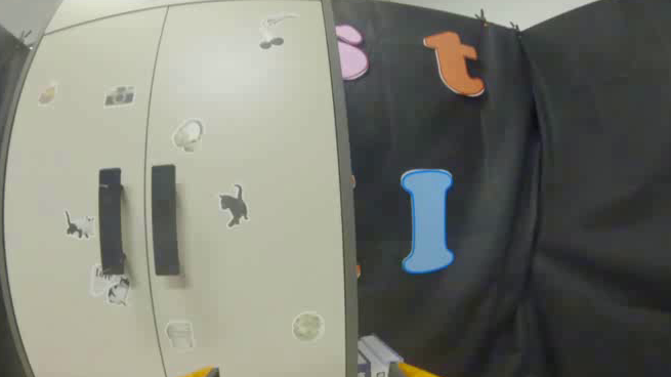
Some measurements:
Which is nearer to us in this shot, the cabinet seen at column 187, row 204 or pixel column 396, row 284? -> the cabinet seen at column 187, row 204
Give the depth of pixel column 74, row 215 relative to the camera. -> 379 mm
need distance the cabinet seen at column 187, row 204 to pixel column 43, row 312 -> 337 mm
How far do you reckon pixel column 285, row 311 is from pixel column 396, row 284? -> 579 mm
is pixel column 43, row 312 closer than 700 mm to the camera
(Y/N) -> Y
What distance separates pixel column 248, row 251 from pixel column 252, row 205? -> 68 mm
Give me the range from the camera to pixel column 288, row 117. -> 436 mm
